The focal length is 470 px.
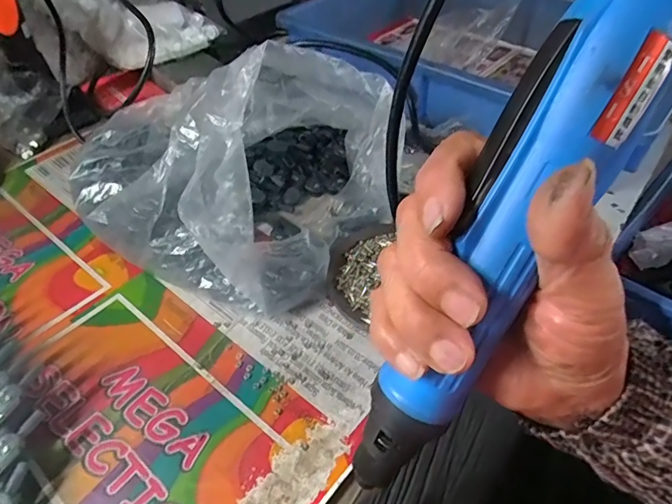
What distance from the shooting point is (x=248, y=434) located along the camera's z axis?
289 millimetres

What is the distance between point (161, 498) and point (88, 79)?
55.4 centimetres

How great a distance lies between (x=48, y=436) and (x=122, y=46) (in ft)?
1.511

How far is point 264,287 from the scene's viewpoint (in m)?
0.341

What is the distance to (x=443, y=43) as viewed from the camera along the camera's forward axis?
64.8 cm

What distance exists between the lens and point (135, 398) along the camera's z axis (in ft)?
1.010

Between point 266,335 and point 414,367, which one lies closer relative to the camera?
point 414,367

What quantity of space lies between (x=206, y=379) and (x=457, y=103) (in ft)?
1.191

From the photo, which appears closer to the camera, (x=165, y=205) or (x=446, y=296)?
(x=446, y=296)

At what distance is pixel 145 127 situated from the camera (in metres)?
0.451

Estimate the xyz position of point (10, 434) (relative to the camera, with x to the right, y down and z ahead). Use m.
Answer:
(-0.183, 0.102, 0.264)

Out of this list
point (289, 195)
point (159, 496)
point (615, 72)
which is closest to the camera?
point (615, 72)

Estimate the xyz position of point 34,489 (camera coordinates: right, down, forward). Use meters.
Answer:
(-0.173, 0.136, 0.269)

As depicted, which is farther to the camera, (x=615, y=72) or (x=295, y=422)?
(x=295, y=422)

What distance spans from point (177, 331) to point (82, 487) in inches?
4.37

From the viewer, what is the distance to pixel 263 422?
0.294 meters

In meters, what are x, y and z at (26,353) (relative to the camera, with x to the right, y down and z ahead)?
(-0.217, 0.071, 0.330)

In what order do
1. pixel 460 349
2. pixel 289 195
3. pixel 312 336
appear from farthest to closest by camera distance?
1. pixel 289 195
2. pixel 312 336
3. pixel 460 349

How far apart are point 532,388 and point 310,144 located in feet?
1.158

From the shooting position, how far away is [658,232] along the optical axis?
61.6 cm

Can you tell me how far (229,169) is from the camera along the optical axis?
356mm

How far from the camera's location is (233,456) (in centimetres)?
28.0

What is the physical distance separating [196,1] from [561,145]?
61.8 cm
